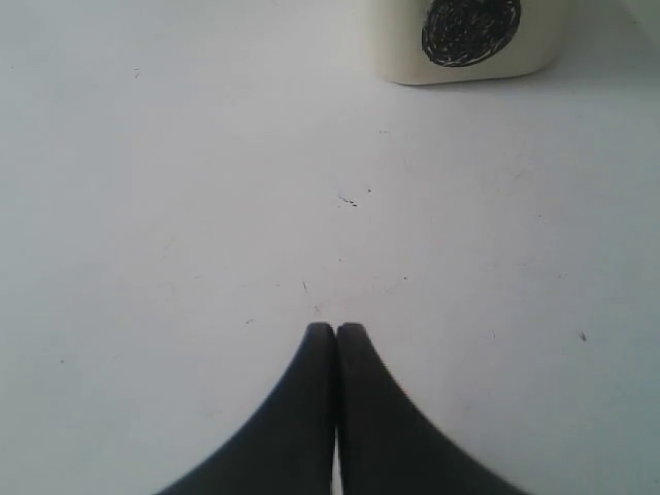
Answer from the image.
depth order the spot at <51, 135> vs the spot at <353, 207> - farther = spot at <51, 135>
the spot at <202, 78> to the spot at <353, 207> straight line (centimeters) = 21.3
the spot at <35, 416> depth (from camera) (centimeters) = 23.9
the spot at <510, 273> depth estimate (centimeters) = 27.6
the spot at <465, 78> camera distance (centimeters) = 40.1
